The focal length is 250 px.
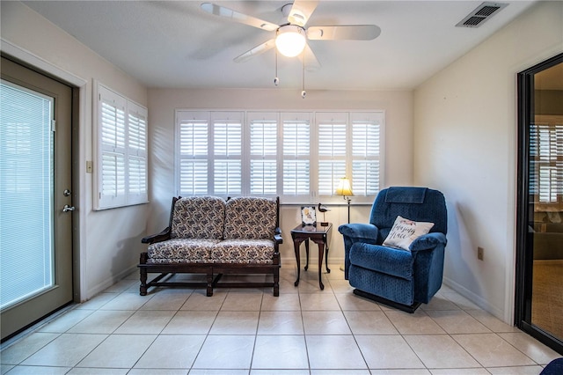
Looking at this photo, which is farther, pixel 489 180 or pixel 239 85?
pixel 239 85

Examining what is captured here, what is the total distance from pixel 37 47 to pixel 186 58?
1192 millimetres

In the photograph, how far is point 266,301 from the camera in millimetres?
2535

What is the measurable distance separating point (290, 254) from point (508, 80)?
117 inches

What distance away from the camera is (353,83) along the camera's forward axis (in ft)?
11.1

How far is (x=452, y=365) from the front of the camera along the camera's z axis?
1.66 m

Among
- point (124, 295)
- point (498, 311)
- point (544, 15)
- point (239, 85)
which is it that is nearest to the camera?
point (544, 15)

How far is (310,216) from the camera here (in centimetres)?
328

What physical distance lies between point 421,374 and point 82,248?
3.01 metres

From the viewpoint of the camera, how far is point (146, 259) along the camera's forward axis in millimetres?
2693

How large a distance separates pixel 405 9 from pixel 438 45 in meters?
0.77

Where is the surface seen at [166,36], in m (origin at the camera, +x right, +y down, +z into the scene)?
(-1.04, -1.37, 2.30)

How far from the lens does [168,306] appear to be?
2.44m

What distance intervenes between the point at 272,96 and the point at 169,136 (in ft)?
5.16

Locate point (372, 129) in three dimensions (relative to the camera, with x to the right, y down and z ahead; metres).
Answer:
(1.30, -0.82, 3.61)

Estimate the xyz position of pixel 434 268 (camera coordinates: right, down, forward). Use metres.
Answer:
(1.41, 0.74, 2.34)

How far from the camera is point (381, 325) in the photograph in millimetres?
2115

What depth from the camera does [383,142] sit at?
3.62 meters

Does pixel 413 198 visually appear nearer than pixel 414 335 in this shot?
No

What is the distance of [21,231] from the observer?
199cm

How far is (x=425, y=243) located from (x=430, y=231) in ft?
1.62

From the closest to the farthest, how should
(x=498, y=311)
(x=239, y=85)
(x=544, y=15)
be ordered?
(x=544, y=15) → (x=498, y=311) → (x=239, y=85)

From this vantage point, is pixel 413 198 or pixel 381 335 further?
pixel 413 198
